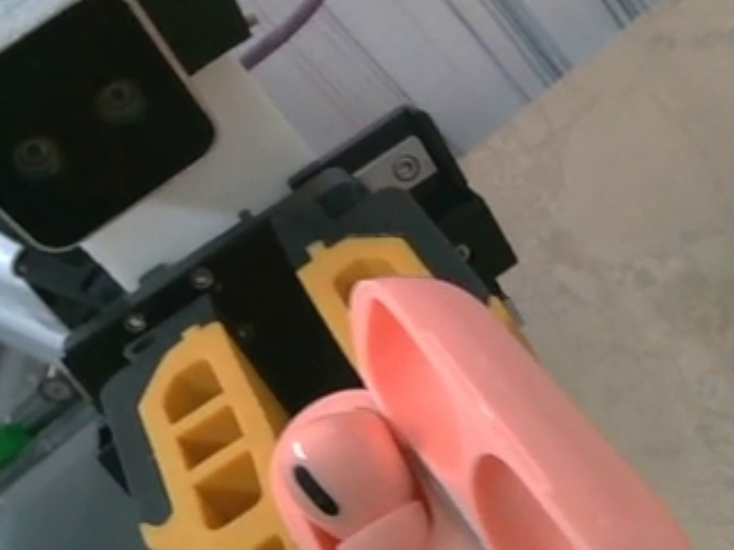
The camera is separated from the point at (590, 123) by 60.8cm.
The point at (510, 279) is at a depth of 56.7cm.
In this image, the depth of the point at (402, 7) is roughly 68.4cm.
